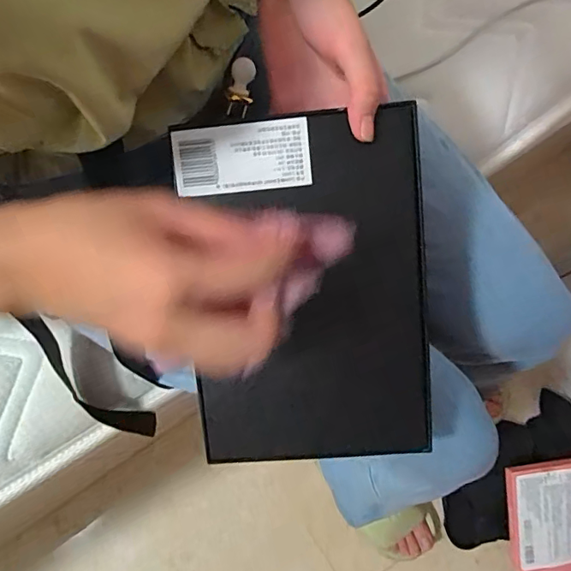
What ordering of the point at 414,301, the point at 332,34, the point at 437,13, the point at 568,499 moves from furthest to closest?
the point at 568,499 > the point at 437,13 > the point at 414,301 > the point at 332,34

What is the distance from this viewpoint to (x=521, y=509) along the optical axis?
76.4 cm

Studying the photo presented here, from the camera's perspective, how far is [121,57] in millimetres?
236

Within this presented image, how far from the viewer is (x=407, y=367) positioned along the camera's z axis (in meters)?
0.33

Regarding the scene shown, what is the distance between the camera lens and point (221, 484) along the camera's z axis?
2.812 ft

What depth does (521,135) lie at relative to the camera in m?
0.51

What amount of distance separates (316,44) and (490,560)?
2.746ft

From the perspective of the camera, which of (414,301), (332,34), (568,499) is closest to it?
(332,34)

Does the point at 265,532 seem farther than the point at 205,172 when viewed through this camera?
Yes

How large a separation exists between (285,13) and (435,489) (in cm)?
37.9

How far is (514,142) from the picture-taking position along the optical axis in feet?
1.67

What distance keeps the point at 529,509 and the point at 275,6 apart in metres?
0.79

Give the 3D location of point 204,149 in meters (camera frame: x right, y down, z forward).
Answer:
(-0.052, -0.087, 0.304)

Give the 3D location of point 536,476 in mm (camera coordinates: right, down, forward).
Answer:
(384, 292, 763)

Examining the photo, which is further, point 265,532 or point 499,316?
point 265,532

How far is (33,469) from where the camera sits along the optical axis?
44.0cm

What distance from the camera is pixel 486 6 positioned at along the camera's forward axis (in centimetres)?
53.5

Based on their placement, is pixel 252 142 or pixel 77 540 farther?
pixel 77 540

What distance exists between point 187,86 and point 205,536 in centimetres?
75.3

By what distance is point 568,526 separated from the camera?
769 mm

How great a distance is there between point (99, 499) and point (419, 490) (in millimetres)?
646

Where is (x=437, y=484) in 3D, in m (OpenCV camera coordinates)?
(0.124, 0.163, 0.405)

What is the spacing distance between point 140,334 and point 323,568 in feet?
2.50
